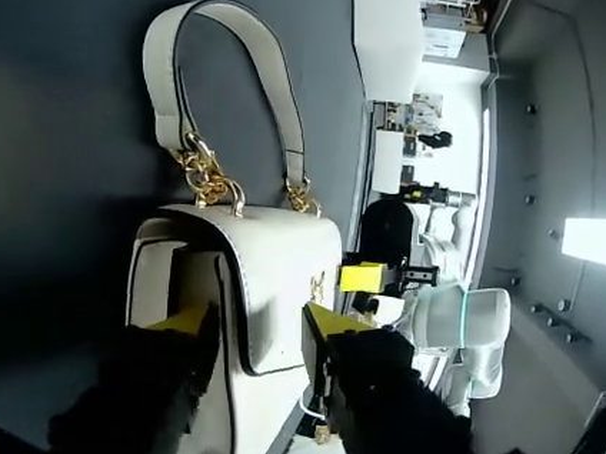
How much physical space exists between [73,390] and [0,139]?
0.099 metres

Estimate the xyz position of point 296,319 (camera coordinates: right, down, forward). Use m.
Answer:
(-0.002, 0.048, 0.153)

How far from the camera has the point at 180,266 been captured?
0.105 meters

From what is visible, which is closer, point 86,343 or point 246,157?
point 86,343

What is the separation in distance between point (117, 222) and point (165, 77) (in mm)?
59

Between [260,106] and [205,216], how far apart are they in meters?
0.126

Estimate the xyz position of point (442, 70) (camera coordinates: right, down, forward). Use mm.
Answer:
(2334, -2401, 4018)

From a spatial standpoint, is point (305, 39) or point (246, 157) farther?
point (305, 39)

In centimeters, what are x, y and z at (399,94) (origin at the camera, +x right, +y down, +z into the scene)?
(28.4, -36.3, 76.9)

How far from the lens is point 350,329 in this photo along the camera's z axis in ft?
0.326

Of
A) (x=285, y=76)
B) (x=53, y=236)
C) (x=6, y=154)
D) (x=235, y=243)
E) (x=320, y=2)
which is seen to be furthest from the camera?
(x=320, y=2)

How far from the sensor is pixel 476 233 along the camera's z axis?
418.6 cm

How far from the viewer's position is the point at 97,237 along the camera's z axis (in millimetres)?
92

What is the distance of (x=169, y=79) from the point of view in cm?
9.4

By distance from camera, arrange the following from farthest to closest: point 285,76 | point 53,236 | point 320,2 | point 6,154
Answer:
point 320,2
point 285,76
point 53,236
point 6,154

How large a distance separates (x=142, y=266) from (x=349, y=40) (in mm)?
584

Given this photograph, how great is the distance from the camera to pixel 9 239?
0.186 ft

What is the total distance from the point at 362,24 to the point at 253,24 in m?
0.515

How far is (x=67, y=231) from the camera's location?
7.9 cm

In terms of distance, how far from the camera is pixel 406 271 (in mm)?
322

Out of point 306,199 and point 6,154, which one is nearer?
point 6,154

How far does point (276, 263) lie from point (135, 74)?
100mm

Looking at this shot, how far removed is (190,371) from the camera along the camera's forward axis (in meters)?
0.070
